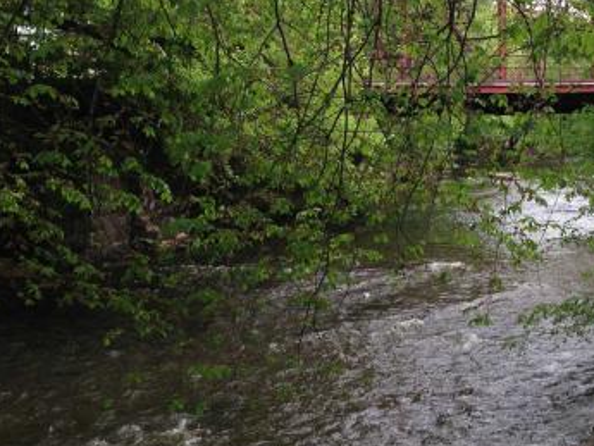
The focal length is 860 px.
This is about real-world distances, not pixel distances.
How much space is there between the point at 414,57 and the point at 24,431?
6.89m

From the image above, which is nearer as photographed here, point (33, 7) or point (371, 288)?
point (33, 7)

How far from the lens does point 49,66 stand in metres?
6.17

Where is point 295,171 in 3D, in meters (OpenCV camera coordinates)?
(-0.01, -0.24, 3.91)

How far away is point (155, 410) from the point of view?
9.70 metres

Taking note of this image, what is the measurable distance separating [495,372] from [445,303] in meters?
2.78

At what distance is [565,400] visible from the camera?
9340 millimetres

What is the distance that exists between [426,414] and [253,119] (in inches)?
221

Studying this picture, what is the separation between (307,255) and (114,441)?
5.68m

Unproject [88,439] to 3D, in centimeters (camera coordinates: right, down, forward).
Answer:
(-211, 220, 904)

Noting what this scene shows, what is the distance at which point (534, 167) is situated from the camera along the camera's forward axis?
4.95m

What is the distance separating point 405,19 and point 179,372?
7.34 m

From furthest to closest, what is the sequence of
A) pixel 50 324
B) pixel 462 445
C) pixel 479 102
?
pixel 50 324, pixel 462 445, pixel 479 102

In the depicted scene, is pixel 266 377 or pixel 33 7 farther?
pixel 266 377

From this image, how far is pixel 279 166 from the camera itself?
382 centimetres

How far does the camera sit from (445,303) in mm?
13009

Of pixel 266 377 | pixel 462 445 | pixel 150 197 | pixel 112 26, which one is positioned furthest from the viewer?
pixel 150 197

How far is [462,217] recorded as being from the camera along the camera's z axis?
60.7ft

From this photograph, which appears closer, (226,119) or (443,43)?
(443,43)

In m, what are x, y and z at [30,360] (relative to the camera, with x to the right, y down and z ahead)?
(-3.44, 1.77, 11.49)

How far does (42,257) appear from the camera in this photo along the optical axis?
1267 centimetres

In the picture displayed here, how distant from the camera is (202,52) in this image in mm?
5541

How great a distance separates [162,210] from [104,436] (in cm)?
732
